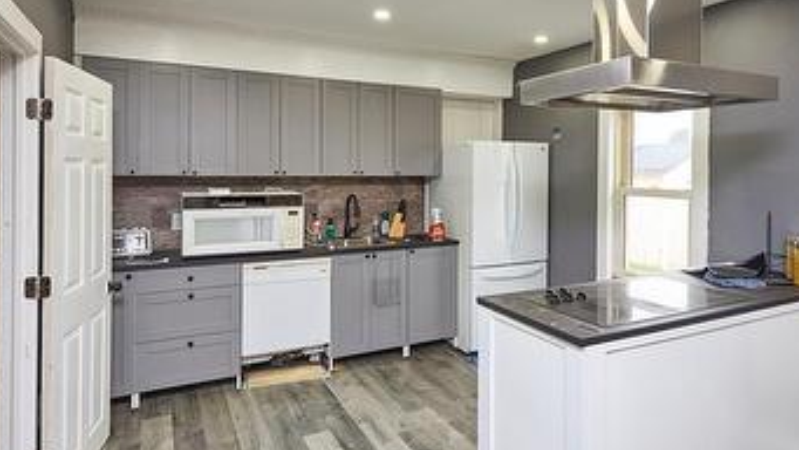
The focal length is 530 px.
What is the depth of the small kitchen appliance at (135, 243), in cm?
358.0
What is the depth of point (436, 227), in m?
4.50
